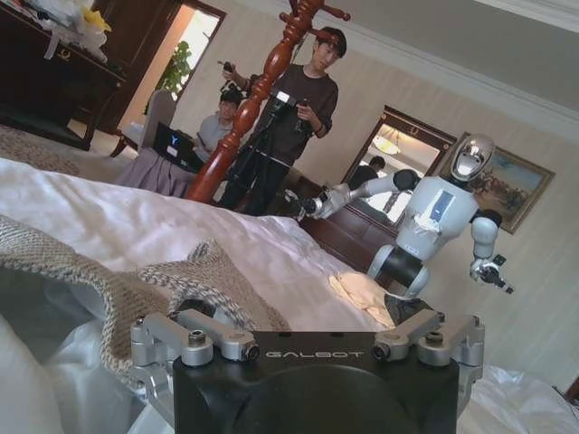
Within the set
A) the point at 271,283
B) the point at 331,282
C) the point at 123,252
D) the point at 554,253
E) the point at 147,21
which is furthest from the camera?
the point at 147,21

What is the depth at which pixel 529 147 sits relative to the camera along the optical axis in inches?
120.41

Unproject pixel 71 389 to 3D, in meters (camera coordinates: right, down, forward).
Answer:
(-0.139, 0.110, 0.228)

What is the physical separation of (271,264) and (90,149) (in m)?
3.393

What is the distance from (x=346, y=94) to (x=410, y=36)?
2.546 ft

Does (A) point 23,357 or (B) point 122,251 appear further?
(B) point 122,251

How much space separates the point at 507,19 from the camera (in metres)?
2.387

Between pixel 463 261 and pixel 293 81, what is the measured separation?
2.191 m

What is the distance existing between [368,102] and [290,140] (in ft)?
5.594

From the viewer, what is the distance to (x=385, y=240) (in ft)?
9.733

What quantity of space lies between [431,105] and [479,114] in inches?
16.92

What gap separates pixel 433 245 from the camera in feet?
5.372

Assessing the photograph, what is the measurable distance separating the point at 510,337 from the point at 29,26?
176.07 inches

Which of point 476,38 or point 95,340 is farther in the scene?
point 476,38

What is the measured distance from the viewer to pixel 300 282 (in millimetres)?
882

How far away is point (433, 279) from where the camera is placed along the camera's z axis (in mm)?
3255

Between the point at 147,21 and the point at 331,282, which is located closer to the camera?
the point at 331,282

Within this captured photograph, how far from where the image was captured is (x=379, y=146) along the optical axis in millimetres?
3460

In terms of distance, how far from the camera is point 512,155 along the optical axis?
3.083 metres

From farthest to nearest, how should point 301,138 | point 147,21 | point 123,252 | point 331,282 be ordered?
point 147,21 > point 301,138 > point 331,282 > point 123,252

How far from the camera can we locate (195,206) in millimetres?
973

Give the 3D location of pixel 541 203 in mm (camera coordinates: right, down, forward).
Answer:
(2182, -135, 2992)

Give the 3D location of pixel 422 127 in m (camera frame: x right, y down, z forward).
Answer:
(1.284, -0.864, 3.319)
